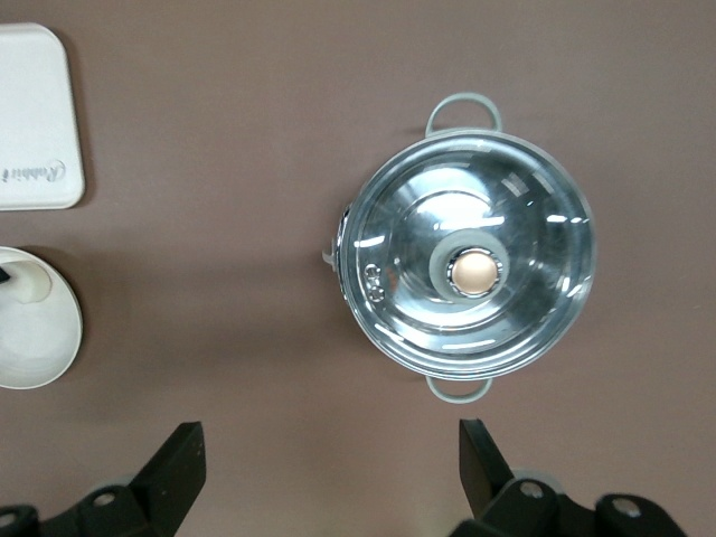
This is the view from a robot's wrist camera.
* **3D distance between pixel x=630, y=492 and pixel x=644, y=50 (cm):** 56.0
* **pixel x=393, y=226 camera range (cm):** 50.4
* **depth reading for pixel x=630, y=492 (cm):** 58.0
* **farther of pixel x=568, y=60 and pixel x=125, y=337:** pixel x=125, y=337
* **pixel x=359, y=291 camera range (cm):** 45.2
* **pixel x=489, y=330 depth from viewpoint (cm):** 47.2
* **estimated depth of pixel x=644, y=50 (cm):** 48.7
